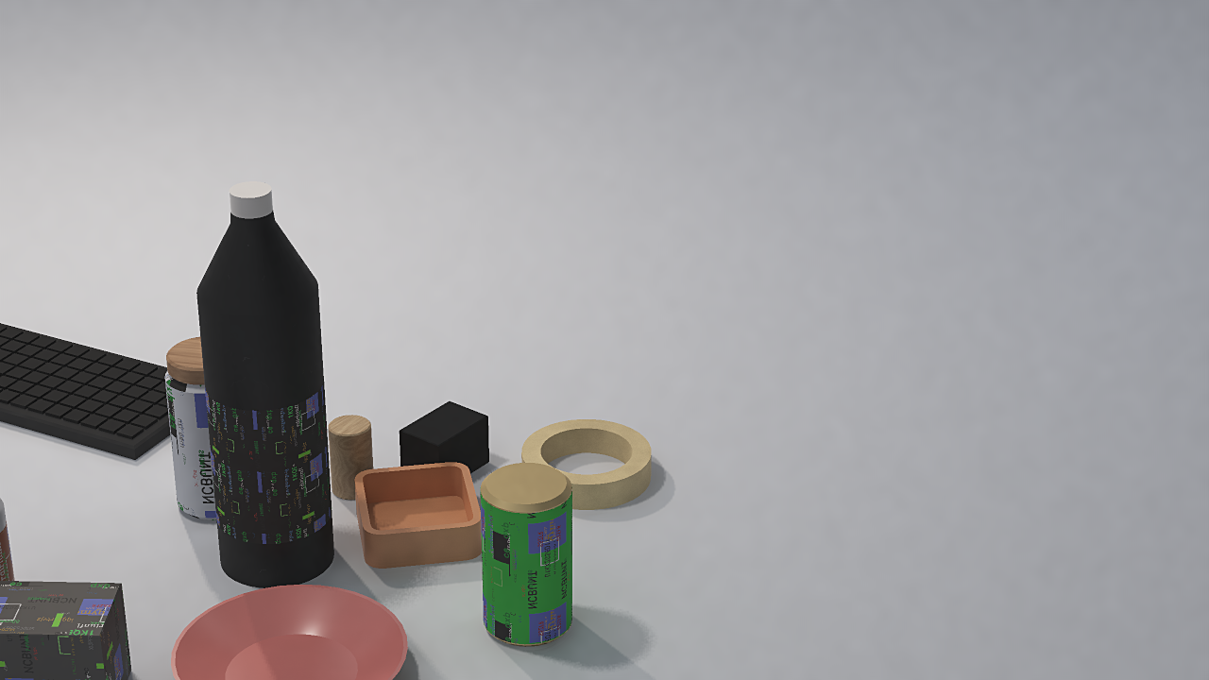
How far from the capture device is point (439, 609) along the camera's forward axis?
5.370 feet

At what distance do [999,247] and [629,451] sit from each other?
0.58 m

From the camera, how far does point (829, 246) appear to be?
87.31 inches

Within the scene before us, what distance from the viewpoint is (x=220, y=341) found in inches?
61.85

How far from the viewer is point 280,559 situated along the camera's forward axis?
1.65m

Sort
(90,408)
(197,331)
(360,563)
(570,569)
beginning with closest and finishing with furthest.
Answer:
1. (570,569)
2. (360,563)
3. (90,408)
4. (197,331)

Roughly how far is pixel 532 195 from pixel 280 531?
0.77 metres

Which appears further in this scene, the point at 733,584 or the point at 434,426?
the point at 434,426

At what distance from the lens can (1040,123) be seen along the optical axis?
252.5 cm

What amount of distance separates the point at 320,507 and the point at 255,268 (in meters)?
0.21

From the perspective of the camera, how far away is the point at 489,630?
63.04 inches

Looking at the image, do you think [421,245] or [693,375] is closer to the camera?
[693,375]

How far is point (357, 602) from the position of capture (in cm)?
160.8

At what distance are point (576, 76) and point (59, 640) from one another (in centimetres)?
133.2

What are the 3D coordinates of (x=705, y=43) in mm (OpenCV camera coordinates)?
(127, -375, 2759)

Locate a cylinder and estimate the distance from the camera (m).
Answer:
[349,452], 1.754 m

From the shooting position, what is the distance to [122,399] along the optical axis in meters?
1.89

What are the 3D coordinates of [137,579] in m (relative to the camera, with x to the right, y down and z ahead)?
(-0.358, 0.183, 1.671)
